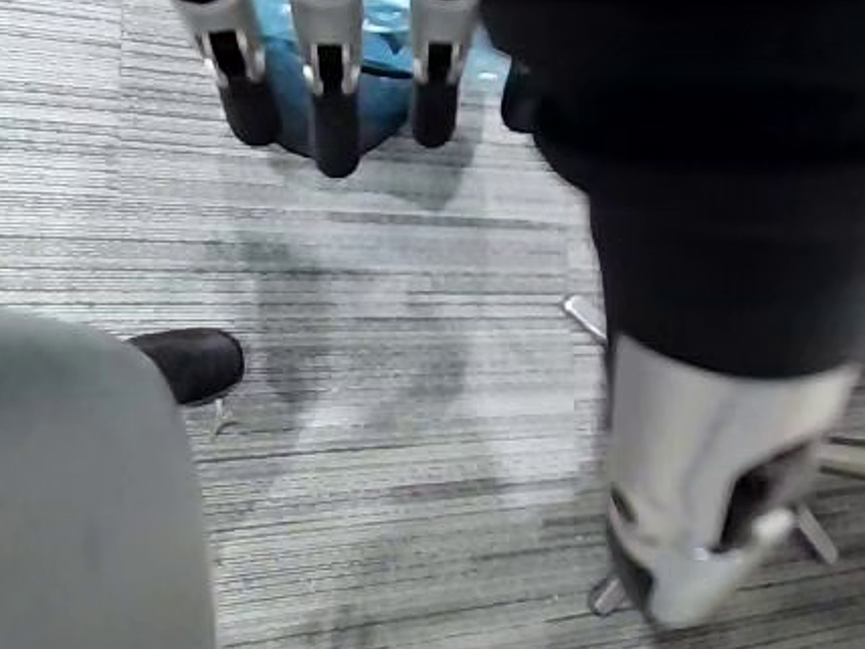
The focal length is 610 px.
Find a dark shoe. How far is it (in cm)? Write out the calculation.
Position in the image: (199, 360)
Edge pixels: (174, 330), (225, 393)
Apparent size = sqrt((225 - 174)**2 + (393 - 330)**2) = 81 px
True size ~ 7.2 cm
Distance from the camera = focal length * true size / apparent size = 610 * 7.2 / 81 = 54.2 cm
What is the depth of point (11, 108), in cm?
54.1
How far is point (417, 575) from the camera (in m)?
0.604
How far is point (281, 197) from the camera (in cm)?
60.3
